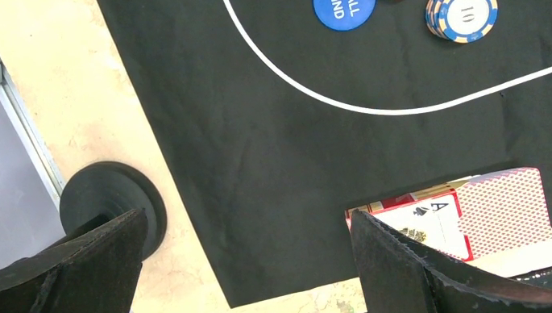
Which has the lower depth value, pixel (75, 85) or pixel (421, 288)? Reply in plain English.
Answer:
Pixel (421, 288) sits closer.
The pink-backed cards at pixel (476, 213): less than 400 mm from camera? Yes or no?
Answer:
Yes
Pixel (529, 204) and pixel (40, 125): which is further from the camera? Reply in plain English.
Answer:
Pixel (40, 125) is further.
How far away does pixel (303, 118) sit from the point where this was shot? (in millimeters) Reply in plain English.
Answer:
Approximately 303 mm.
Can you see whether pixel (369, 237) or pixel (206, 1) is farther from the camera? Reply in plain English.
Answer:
I'd go with pixel (206, 1).
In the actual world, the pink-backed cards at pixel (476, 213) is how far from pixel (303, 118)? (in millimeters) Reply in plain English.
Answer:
About 161 mm, straight-line.
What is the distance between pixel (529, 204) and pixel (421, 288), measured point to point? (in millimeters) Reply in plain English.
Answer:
Around 253 mm, point to point.
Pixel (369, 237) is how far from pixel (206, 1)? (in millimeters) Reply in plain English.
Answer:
I'd say 248 mm.
